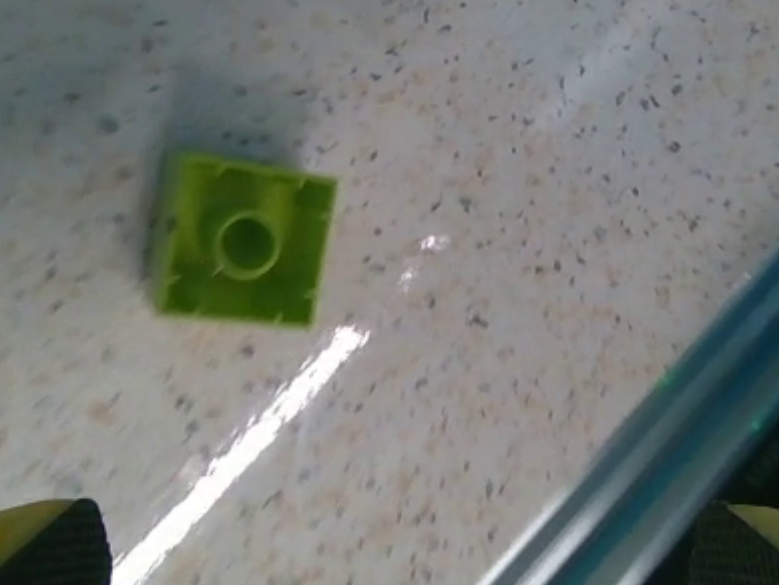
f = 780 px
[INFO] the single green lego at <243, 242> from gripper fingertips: 8 centimetres.
